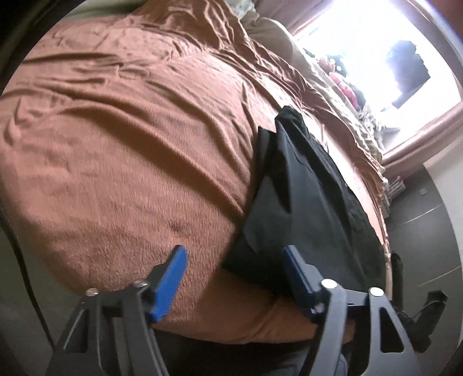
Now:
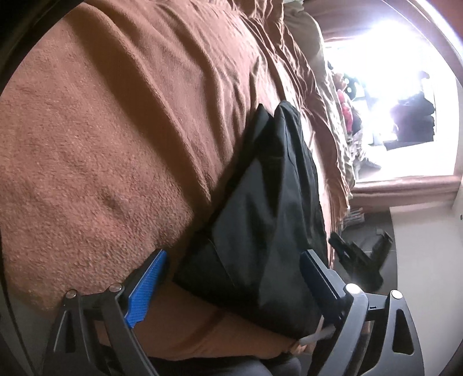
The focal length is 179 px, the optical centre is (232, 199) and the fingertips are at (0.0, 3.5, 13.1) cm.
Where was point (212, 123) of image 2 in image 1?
[226, 157]
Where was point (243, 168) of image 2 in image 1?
[259, 184]
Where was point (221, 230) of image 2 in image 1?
[249, 230]
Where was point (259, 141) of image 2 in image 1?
[266, 158]
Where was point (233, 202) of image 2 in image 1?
[254, 210]
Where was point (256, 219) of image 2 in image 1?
[274, 218]
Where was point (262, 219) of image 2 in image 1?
[279, 217]
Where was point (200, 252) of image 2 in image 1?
[235, 246]
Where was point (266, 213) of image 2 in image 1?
[282, 212]
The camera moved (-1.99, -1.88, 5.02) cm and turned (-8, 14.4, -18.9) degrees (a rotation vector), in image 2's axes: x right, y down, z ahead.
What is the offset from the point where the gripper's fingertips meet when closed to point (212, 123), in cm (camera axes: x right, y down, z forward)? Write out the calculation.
Same point in image 1: (226, 157)
Lens distortion: too large to triangulate
Depth by eye ≈ 15.8 cm
Right of the camera ≈ -1.9 cm
Down from the camera ≈ -7.2 cm
From the fingertips = (right, down, depth) − fingertips = (-1.9, -7.2, 15.8) − (0.0, 3.5, 13.1) = (-1.9, -10.7, 2.7) cm
Between the fingers? no
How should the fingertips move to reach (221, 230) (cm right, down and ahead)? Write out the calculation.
Same point in image 1: (249, 230)
Lens distortion: small
Without the rotation = (249, 230) rotated by (8, -14.4, 18.9) degrees = (198, 202)
Parallax in y = 202 − 230 = -28 px
Pixels from centre = 202 − 199 = 3 px
Depth = (focal length × move down − pixels from centre × move ahead) ÷ parallax = (179 × (-1.88) − 3 × 5.02) ÷ (-28) = (-336.52 − 15.06) ÷ (-28) = -351.58 ÷ (-28) = 12.6 cm
Right of the camera = (x − centre x) × depth ÷ focal length = (221 − 232) × 12.6 ÷ 179 = -0.8 cm
Down from the camera = (y − centre y) × depth ÷ focal length = (230 − 199) × 12.6 ÷ 179 = 2.2 cm
From the fingertips = (right, down, depth) − fingertips = (-0.8, 2.2, 12.6) − (0.0, 3.5, 13.1) = (-0.8, -1.3, -0.5) cm
Between the fingers? maybe
